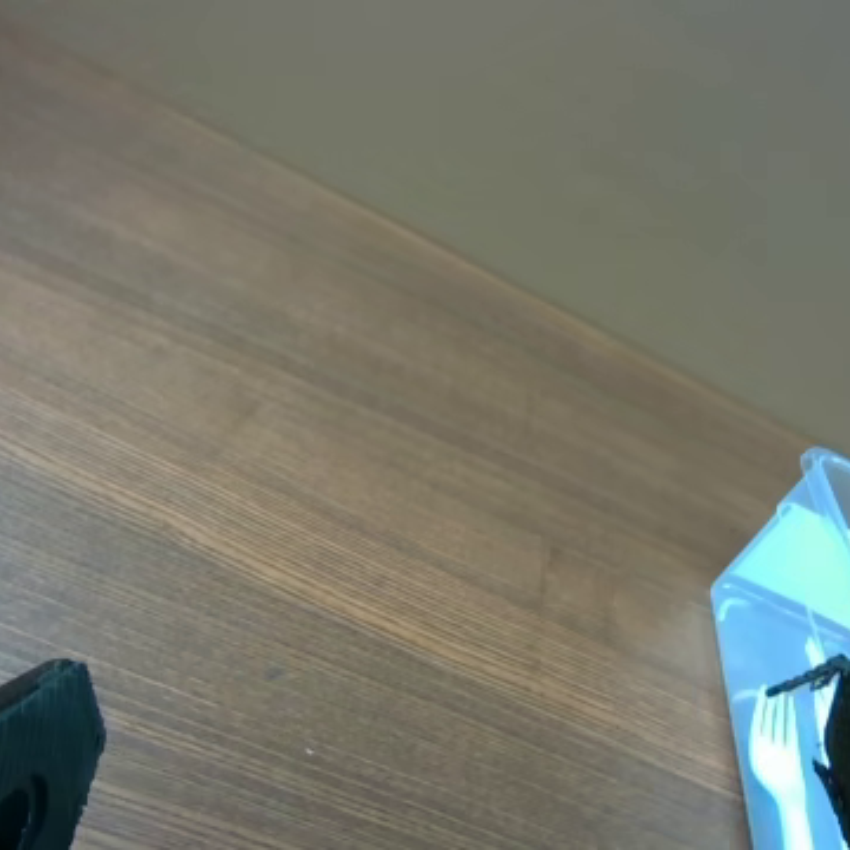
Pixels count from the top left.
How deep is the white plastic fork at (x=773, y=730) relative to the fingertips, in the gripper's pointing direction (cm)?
approx. 17 cm

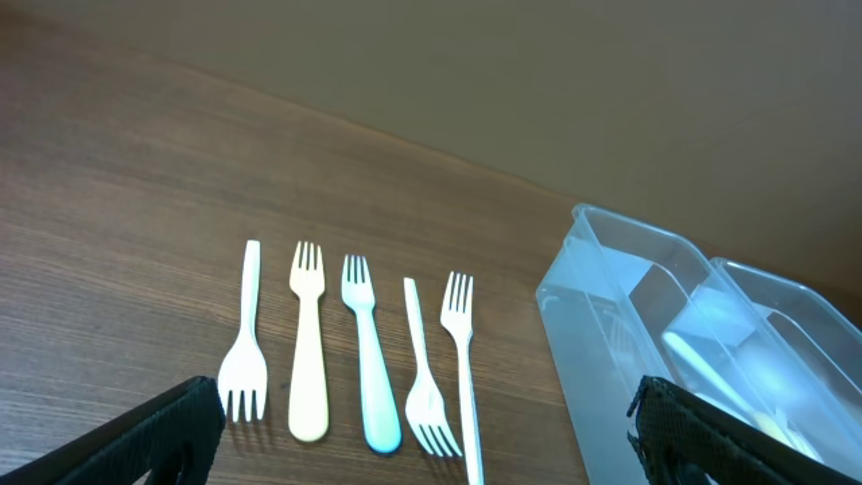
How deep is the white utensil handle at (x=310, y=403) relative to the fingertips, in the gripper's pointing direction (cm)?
approx. 12 cm

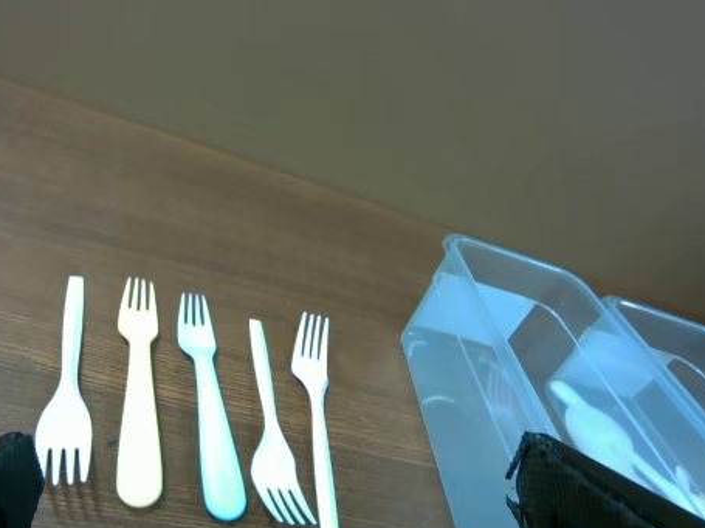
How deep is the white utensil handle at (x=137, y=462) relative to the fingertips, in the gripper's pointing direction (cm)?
approx. 12 cm

